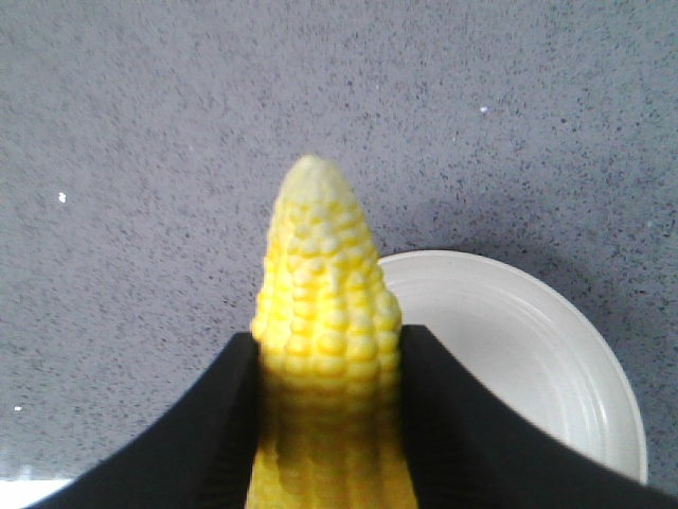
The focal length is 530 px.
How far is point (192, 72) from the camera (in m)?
0.412
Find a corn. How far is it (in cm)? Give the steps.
Position in the image: (325, 323)
Edge pixels: (252, 332), (398, 332)
Size in pixels = 398 − 252 = 146 px
Real size ≈ 3.0 cm
Depth = focal length × real size ÷ size in pixels = 530 × 3.0 ÷ 146 = 10.9 cm
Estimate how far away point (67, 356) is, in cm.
37.5
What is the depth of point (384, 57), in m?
0.375
